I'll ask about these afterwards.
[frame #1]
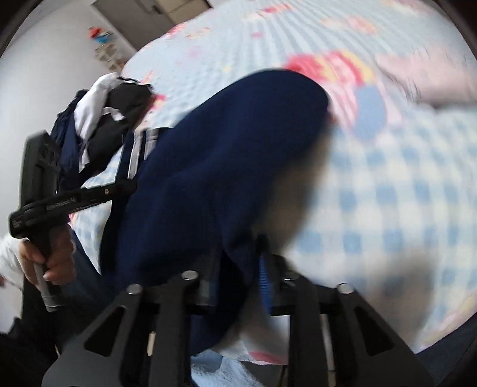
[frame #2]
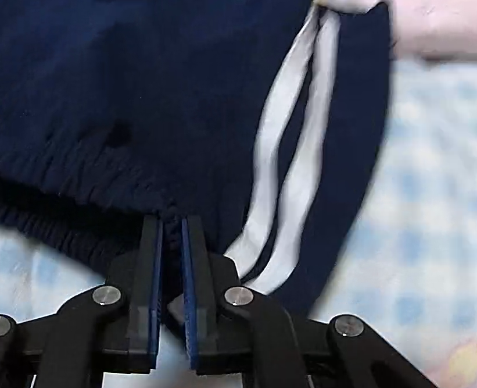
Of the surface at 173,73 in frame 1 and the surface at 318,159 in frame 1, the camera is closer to the surface at 318,159 in frame 1.
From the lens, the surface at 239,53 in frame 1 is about 28.6 cm away.
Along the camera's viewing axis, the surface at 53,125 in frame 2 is 15.5 cm out.
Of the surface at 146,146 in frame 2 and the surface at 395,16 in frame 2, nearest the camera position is the surface at 146,146 in frame 2.
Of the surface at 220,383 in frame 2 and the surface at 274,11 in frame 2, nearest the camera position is the surface at 220,383 in frame 2.
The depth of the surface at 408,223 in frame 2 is 18.7 cm.
